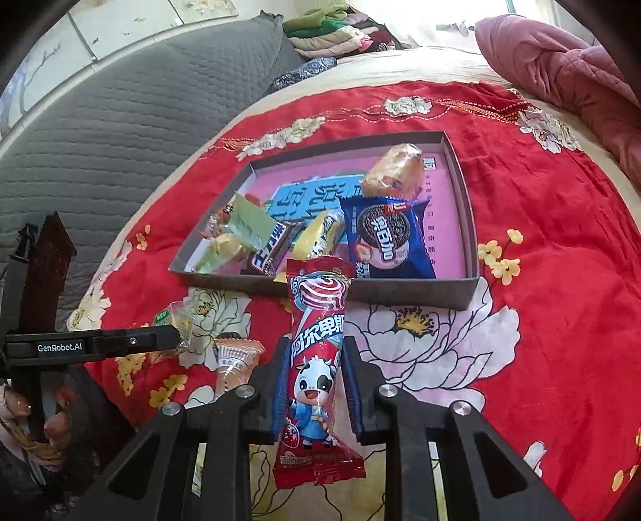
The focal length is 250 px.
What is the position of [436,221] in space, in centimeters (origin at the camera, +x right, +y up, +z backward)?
(10.5, 5.3, -19.6)

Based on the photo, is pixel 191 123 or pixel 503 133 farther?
pixel 191 123

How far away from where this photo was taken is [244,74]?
0.873m

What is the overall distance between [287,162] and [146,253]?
32.2cm

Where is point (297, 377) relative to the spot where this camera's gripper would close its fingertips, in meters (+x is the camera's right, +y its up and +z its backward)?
(-0.010, -0.005, 0.030)

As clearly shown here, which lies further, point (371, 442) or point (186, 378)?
point (186, 378)

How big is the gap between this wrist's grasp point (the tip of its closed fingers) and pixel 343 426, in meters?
0.054

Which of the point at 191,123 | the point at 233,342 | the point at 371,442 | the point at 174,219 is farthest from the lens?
the point at 191,123

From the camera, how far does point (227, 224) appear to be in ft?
0.851

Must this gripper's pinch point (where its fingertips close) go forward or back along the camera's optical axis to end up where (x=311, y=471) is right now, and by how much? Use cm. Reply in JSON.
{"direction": "back", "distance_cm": 5.2}

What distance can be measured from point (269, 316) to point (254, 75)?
1.345 metres

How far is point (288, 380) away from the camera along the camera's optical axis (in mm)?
101

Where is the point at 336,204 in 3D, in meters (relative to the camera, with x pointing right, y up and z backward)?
(0.020, 0.081, -0.257)

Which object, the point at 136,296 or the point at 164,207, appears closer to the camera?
the point at 136,296

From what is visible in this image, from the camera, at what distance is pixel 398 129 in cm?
31.2

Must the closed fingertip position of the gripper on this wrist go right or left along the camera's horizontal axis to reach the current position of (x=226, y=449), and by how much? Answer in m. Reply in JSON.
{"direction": "left", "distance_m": 0.025}

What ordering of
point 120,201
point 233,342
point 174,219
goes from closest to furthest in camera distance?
point 233,342 → point 174,219 → point 120,201

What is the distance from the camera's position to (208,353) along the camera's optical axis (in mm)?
206

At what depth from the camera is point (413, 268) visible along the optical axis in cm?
15.4

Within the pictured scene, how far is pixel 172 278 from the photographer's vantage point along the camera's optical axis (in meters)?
0.288

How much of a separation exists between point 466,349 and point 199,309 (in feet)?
0.791

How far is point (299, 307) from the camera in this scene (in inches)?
4.77

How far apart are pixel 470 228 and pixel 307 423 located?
6.46 inches

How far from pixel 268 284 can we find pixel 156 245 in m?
0.341

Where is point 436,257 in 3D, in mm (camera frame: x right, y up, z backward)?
(92, 18, -176)

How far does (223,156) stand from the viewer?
20.28 inches

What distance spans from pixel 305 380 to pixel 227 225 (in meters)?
0.214
